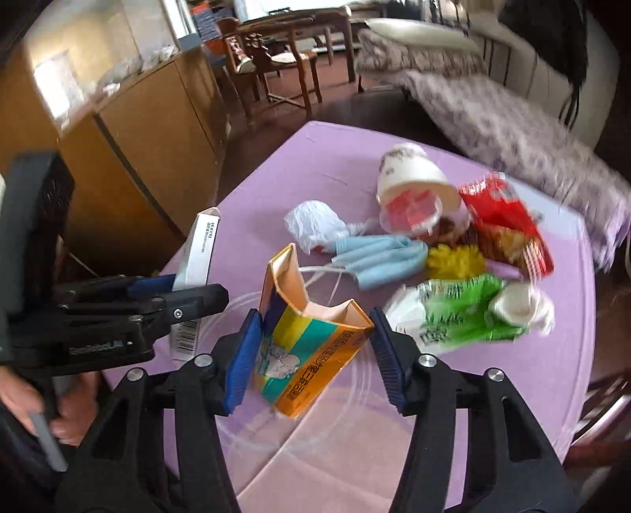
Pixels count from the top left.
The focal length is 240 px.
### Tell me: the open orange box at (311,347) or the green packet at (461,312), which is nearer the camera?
the open orange box

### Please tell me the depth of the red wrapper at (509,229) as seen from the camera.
0.142 meters

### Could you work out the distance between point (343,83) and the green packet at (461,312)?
2.171 meters

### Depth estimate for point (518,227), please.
0.140 meters

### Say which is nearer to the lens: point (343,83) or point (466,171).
point (466,171)

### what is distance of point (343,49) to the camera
2.286 meters

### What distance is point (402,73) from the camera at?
0.937 meters

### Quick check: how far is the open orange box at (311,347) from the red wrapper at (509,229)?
0.166 meters

